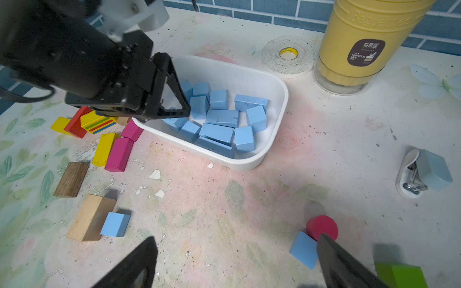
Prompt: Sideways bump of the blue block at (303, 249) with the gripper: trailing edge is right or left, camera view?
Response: Left.

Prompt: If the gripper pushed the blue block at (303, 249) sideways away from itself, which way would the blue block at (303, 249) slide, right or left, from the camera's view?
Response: Right.

